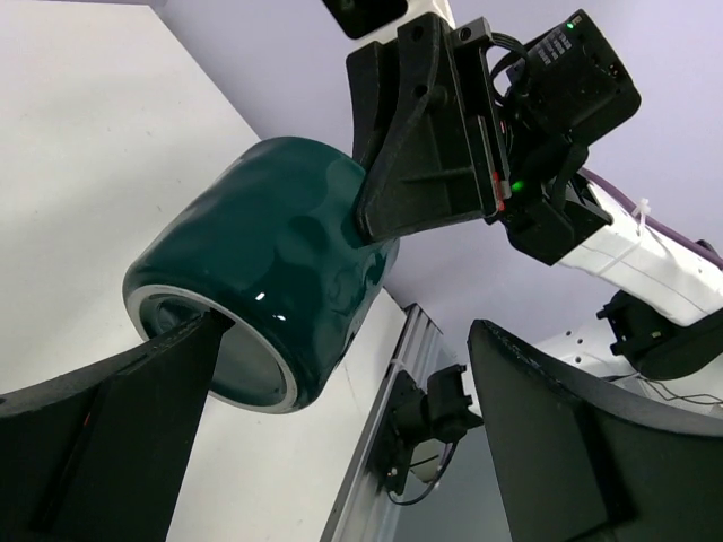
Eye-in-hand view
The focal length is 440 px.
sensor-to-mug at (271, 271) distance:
141 millimetres
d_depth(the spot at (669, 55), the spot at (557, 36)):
323 millimetres
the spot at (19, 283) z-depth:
386 millimetres
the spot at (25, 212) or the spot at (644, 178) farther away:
the spot at (644, 178)
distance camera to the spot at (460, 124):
212 millimetres
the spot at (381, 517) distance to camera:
567 millimetres
